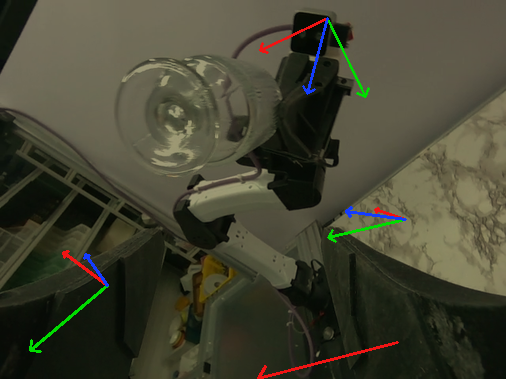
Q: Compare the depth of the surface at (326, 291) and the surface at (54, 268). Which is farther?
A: The surface at (54, 268).
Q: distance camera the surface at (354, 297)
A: Approx. 3.9 inches.
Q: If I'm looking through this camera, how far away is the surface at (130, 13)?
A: Approx. 27.4 inches.
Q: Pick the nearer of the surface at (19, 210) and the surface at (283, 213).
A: The surface at (283, 213).
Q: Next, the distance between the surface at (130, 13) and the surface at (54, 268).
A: Approx. 80.4 inches.
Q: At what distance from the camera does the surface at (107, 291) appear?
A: Approx. 3.5 inches.
